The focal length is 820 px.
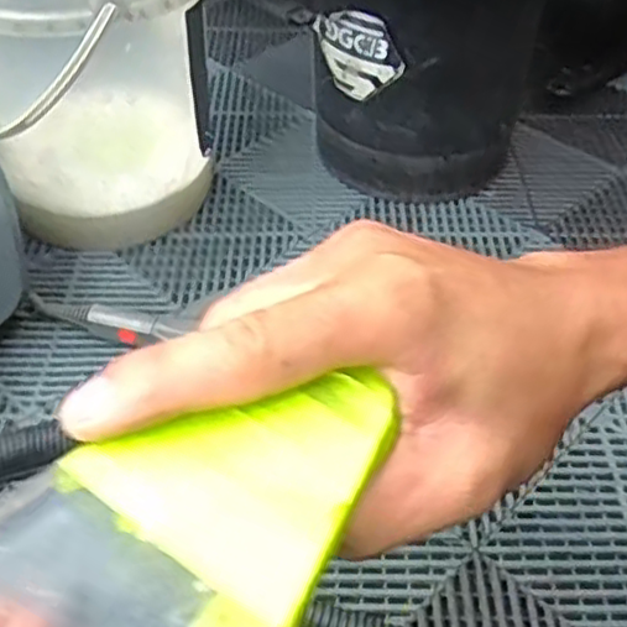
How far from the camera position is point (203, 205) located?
1016 mm

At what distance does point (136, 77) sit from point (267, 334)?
702 millimetres

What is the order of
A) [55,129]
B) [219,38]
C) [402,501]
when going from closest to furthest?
[402,501] < [55,129] < [219,38]

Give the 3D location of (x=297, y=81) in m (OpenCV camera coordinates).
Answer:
(-0.024, -0.343, 1.187)

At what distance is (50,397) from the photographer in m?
0.81

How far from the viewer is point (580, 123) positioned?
114.5cm

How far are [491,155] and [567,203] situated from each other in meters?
0.12

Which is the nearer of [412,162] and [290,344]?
[290,344]

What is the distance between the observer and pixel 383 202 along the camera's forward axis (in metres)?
1.01

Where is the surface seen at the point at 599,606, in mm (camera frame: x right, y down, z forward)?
(234, 239, 680)

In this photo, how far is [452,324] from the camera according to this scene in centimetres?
21.4

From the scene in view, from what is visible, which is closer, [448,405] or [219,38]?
[448,405]

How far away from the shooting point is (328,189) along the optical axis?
1.02 m

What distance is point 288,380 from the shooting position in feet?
0.67

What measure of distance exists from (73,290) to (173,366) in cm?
75.4

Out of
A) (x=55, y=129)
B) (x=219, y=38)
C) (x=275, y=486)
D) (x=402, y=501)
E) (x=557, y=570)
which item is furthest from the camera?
(x=219, y=38)

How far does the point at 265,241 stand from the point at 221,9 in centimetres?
58.0

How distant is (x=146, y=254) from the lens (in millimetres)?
965

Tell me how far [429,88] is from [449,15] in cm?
8.9

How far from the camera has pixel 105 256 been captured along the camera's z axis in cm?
95.9

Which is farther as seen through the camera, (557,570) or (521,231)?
(521,231)

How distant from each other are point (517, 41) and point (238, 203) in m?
0.40

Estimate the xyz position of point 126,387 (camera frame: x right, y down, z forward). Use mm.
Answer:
(-44, 18, 196)
